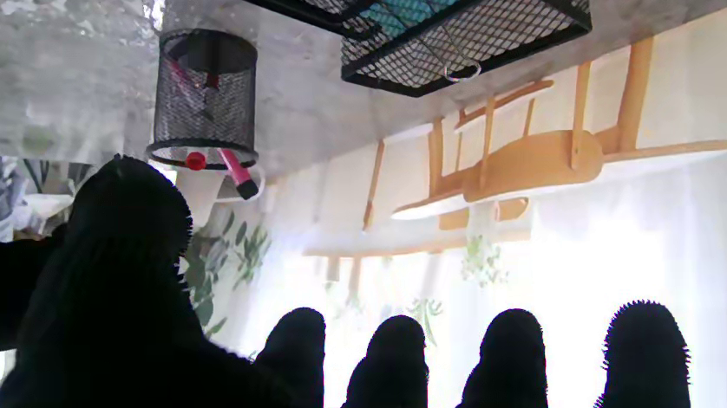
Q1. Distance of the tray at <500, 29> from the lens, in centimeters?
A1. approx. 18.3cm

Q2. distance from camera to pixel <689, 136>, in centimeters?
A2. approx. 33.5cm

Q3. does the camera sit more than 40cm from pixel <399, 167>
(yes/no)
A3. yes

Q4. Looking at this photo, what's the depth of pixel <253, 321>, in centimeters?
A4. approx. 91.8cm

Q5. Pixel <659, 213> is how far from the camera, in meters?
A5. approx. 0.337m

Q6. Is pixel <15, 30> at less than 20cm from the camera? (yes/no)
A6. no

